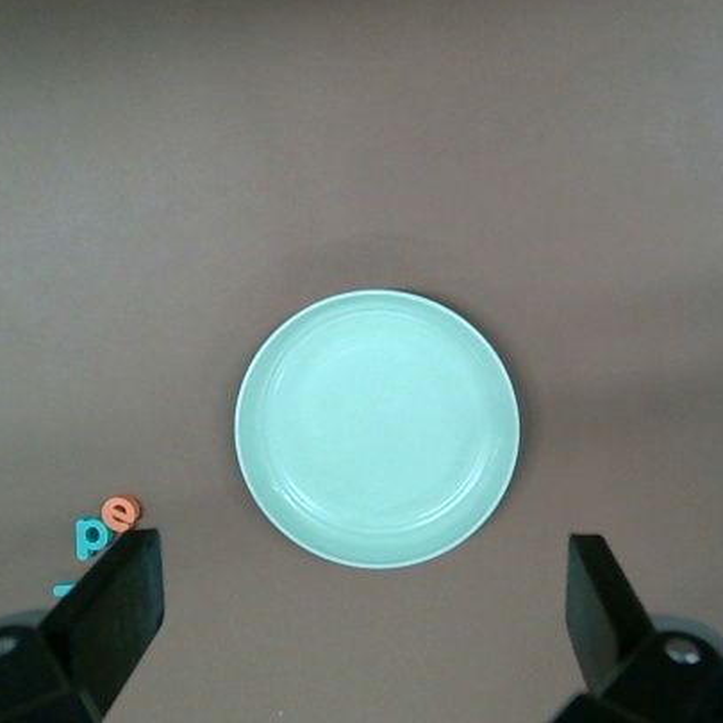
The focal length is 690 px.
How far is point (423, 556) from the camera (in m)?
0.49
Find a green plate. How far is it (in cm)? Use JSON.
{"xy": [379, 418], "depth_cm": 50.1}
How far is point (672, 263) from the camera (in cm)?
49.2
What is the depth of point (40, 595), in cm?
52.6
